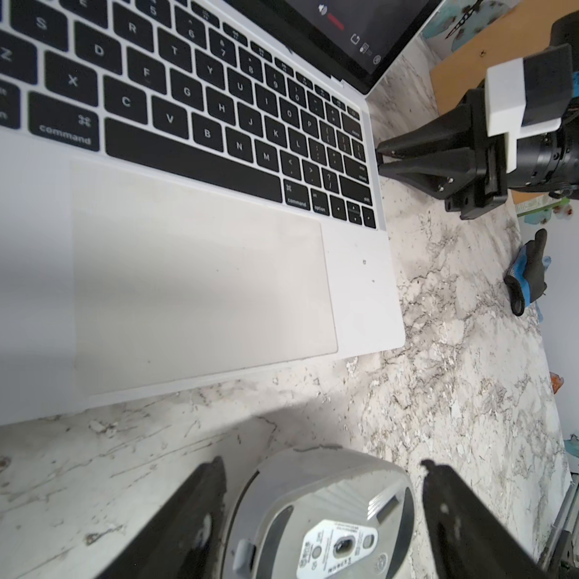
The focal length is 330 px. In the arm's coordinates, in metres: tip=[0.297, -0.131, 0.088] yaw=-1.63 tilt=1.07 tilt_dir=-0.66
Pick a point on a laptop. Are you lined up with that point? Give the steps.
Laptop: at (121, 224)
Going straight down, the gripper lands at: (205, 459)
Error right in the picture ≈ -0.050 m
Error up in the picture ≈ 0.088 m
Picture right, in the arm's axes = (cos(yaw), sin(yaw)) = (cos(-1.63), sin(-1.63)) = (-0.059, -0.998)
Picture up, in the arm's axes = (-sin(yaw), cos(yaw)) = (0.998, -0.059)
Move = error right × picture right + error up × picture up = -0.050 × (-0.059, -0.998) + 0.088 × (0.998, -0.059) = (0.091, 0.045) m
Target = tip + move = (0.297, -0.131) + (0.091, 0.045) = (0.388, -0.086) m
Length of the move = √(0.091² + 0.045²) = 0.102 m
Lined up (within 0.02 m)? 0.102 ≥ 0.02, so no
